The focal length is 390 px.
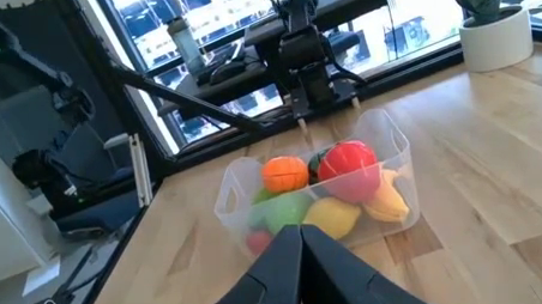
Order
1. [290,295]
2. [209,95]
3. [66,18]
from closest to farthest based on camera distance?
[290,295]
[66,18]
[209,95]

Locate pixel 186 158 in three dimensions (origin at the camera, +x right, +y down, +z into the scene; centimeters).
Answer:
(-17.6, 1.5, 80.9)

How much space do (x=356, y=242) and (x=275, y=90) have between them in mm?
866

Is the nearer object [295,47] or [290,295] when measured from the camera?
[290,295]

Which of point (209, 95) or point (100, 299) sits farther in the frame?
point (209, 95)

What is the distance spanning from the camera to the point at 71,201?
33.29 inches

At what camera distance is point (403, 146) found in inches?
15.08

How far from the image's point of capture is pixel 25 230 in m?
2.87

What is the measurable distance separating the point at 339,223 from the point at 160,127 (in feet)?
1.80

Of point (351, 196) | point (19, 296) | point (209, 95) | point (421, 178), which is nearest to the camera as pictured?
point (351, 196)

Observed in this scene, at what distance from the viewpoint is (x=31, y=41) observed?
117.21 inches

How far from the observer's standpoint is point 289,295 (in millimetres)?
66

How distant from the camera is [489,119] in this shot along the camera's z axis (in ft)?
1.67

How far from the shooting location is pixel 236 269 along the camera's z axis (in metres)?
0.43

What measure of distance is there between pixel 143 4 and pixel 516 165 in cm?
343.2

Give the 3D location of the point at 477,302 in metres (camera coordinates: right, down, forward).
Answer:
(0.151, 0.110, 0.280)

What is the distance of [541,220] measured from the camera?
324 millimetres

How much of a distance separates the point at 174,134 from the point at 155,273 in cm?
43.5

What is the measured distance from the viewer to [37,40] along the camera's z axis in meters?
2.98

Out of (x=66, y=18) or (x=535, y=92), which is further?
(x=66, y=18)

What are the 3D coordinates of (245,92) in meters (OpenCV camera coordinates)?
(-0.079, -0.177, 1.190)

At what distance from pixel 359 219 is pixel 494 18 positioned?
1.542ft

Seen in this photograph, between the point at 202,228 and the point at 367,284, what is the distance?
19.69 inches
